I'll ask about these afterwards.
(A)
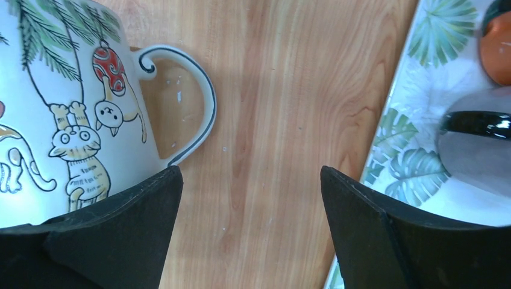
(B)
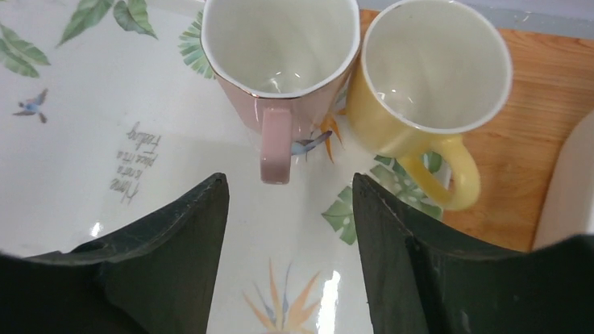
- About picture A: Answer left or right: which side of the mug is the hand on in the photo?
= right
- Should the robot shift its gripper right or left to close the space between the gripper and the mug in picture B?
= right
